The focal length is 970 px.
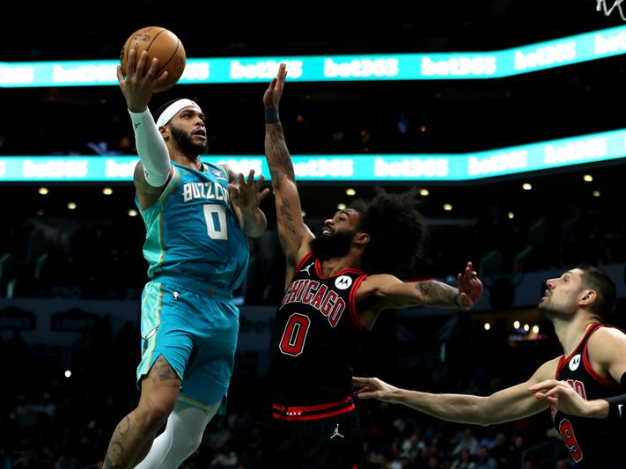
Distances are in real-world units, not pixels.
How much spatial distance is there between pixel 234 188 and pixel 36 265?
19875mm

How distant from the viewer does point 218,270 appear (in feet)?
20.3

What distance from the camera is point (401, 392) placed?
613 cm

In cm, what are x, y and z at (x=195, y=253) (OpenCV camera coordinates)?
(-74, 12, 614)

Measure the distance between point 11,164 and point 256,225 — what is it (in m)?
18.9

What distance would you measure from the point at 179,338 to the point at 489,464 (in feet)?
32.1

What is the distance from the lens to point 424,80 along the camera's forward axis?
22448mm

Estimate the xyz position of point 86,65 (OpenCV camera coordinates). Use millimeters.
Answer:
(-5541, -4139, 23667)

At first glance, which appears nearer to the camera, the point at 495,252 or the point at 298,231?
the point at 298,231

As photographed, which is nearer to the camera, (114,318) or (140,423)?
(140,423)

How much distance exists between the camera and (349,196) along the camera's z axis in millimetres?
25088

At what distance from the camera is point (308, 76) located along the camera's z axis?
74.2ft

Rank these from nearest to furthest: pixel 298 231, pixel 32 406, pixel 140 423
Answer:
pixel 140 423
pixel 298 231
pixel 32 406

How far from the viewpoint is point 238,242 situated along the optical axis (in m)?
6.37

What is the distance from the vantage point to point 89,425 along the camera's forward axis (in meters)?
19.6

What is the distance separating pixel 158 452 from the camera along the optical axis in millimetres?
5933

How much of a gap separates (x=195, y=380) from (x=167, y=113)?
1.81 meters

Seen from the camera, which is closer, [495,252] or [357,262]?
[357,262]

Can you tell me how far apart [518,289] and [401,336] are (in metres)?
3.20

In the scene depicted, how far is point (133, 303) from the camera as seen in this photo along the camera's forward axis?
76.0 feet

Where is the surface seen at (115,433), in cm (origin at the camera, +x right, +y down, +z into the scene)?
(-113, 114, 555)

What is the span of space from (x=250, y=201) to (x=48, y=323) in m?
18.3

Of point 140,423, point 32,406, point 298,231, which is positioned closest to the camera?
point 140,423
